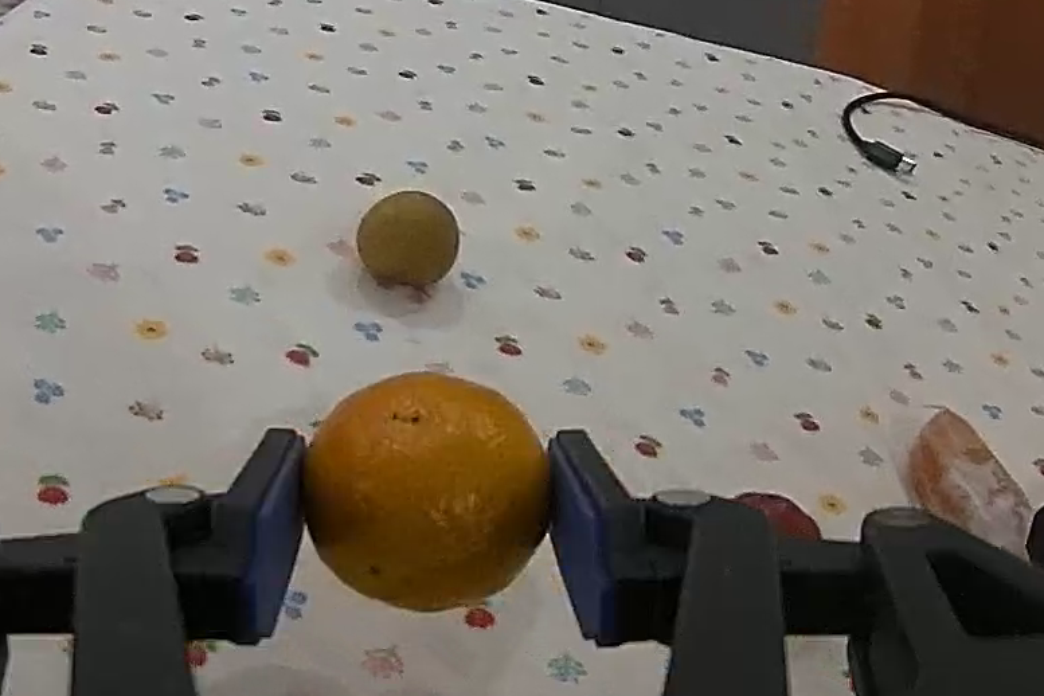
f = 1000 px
What's the grasp width for the small round greenish-brown fruit @ (x=409, y=231)?
[a] 2.7 cm [b] 1.4 cm
Answer: a
depth of the small round greenish-brown fruit @ (x=409, y=231)
[a] 52.1 cm [b] 27.0 cm [c] 14.0 cm [d] 7.2 cm
Answer: b
